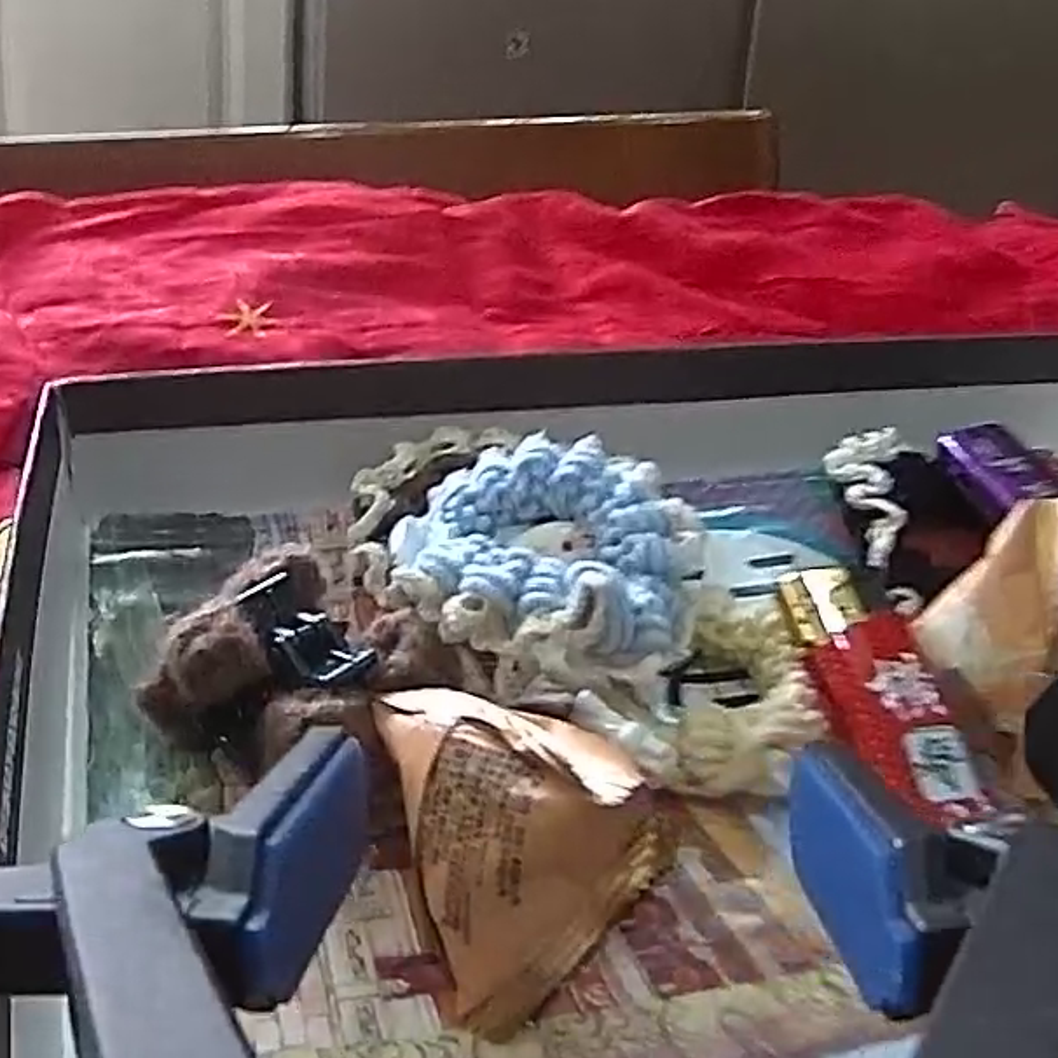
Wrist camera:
Operator: Treating the image as a 2D array with row 0 at the bottom, is the blue crochet scrunchie in a higher-numbered row than the brown snack packet at (533, 821)?
Robot: Yes
Operator: Using screen coordinates where y increases downward, is the dy needed to move a cursor from the brown snack packet at (533, 821) to the blue crochet scrunchie positive or negative?
Robot: Negative
